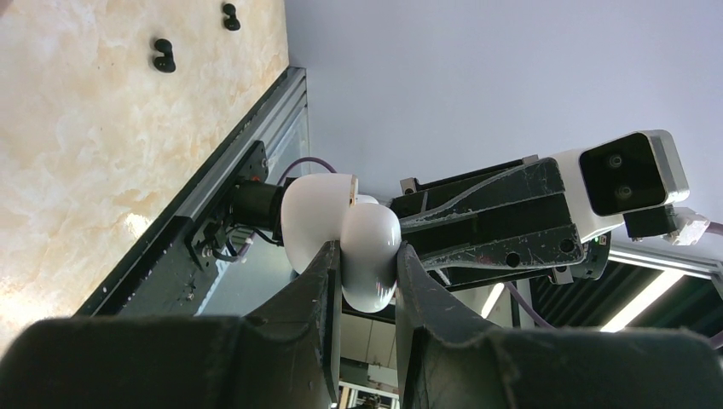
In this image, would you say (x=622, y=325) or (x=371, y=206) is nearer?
(x=371, y=206)

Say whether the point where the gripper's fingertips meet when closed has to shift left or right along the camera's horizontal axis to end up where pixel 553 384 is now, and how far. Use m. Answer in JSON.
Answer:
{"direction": "right", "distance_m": 0.016}

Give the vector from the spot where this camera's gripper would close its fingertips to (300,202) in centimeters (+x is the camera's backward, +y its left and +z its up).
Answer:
(0.7, 2.6, 2.0)

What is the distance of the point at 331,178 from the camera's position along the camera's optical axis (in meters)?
0.14

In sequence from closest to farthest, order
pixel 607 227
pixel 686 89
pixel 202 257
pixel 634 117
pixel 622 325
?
pixel 607 227, pixel 202 257, pixel 686 89, pixel 634 117, pixel 622 325

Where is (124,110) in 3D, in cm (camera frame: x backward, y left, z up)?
(-28.7, 19.2, 7.4)

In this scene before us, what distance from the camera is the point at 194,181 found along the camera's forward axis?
0.41 metres

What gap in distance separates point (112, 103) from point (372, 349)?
473.0cm

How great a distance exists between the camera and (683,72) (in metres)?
0.55

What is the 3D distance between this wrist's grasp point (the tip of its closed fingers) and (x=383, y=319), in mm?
4602

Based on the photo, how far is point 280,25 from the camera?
550mm

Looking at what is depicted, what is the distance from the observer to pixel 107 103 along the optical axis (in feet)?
0.89

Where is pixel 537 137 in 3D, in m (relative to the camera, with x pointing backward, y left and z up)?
(-0.677, -0.314, 0.124)

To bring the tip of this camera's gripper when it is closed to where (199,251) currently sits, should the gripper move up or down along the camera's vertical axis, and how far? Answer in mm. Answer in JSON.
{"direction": "down", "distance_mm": 35}

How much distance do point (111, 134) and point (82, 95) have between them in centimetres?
3.6

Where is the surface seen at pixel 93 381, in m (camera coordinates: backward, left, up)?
(-0.031, 0.023, -0.015)

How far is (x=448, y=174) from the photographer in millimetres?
777

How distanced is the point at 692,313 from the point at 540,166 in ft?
9.40

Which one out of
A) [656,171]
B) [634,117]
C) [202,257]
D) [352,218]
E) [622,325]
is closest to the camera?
[352,218]

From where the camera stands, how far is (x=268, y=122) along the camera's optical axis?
567 mm

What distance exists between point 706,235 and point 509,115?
50.1 cm

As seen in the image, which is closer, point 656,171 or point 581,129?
point 656,171

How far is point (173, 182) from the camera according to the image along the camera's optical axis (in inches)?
14.42

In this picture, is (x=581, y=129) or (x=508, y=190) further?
(x=581, y=129)

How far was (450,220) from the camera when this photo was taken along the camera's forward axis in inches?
7.69

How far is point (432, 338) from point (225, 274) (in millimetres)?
504

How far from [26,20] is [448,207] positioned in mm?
259
